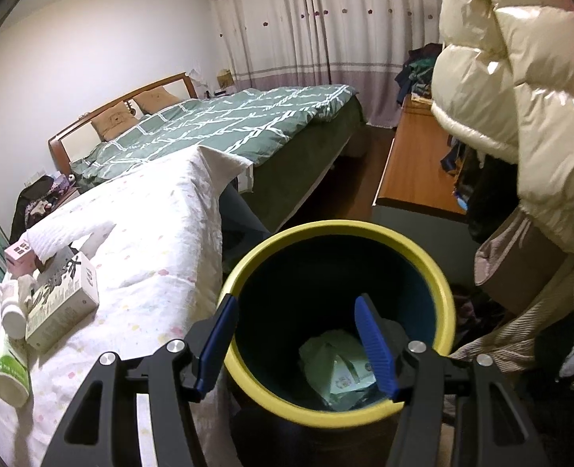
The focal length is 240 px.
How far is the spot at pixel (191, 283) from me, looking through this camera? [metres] 0.214 metres
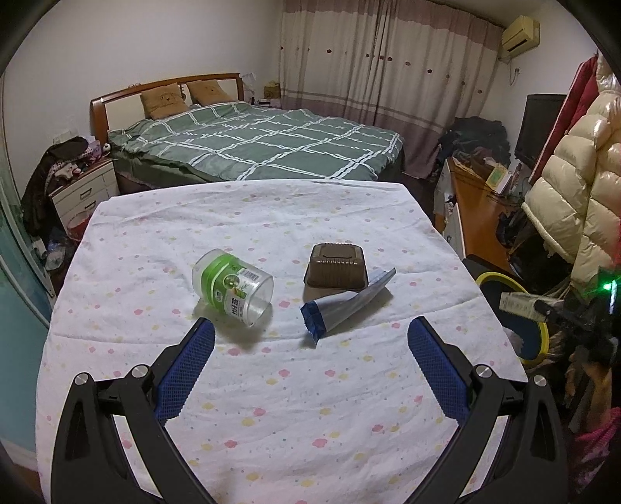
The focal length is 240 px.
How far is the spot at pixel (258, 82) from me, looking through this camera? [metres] 2.649 metres
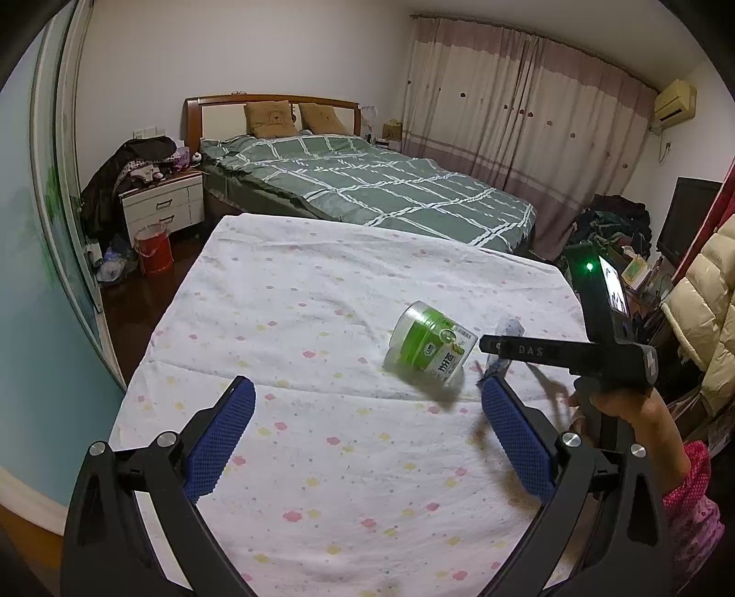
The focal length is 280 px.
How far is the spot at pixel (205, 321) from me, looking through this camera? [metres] 0.259 metres
